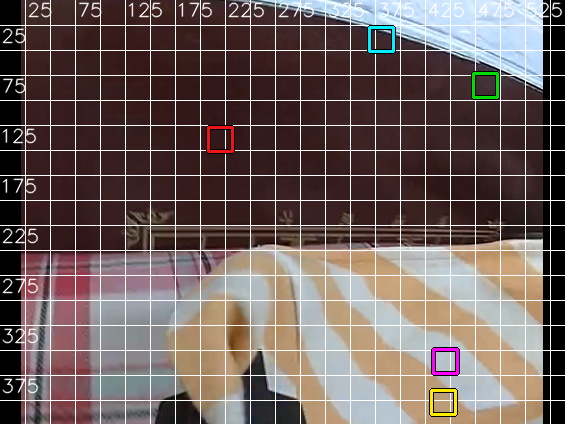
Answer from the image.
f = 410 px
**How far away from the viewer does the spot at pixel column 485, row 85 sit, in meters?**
0.424

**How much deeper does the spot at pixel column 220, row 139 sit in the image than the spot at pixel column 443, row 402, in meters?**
0.216

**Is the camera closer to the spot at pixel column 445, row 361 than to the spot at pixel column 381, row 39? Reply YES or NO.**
YES

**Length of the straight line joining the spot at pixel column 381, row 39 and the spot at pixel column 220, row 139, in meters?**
0.179

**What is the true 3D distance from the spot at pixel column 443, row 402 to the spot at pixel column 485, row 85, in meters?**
0.390

